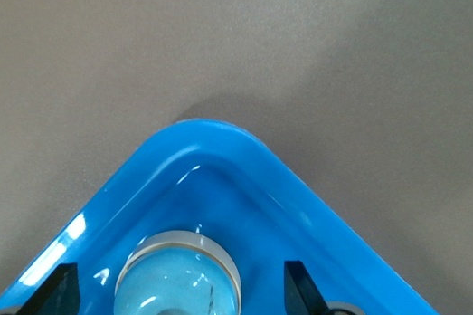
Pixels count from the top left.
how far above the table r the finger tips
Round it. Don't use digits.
one inch
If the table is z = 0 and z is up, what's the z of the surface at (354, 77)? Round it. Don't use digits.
zero inches
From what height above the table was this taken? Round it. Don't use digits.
seven inches
